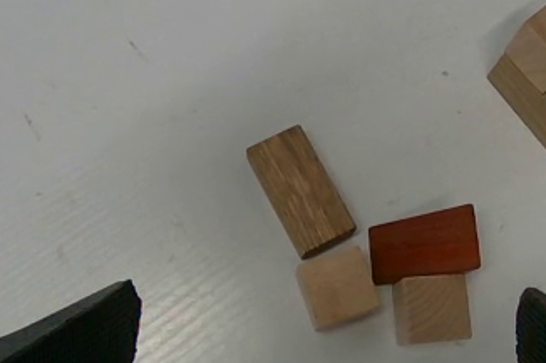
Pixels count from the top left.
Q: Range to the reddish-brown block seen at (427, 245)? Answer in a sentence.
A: The estimated depth of the reddish-brown block seen at (427, 245) from the camera is 30.5 centimeters.
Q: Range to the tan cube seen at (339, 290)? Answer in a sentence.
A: The estimated depth of the tan cube seen at (339, 290) from the camera is 29.2 centimeters.
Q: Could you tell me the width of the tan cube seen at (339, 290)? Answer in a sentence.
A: The span of the tan cube seen at (339, 290) from edge to edge is 3.1 centimeters.
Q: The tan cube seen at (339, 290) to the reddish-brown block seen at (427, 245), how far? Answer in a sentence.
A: The distance separating the tan cube seen at (339, 290) and the reddish-brown block seen at (427, 245) is roughly 4.7 centimeters.
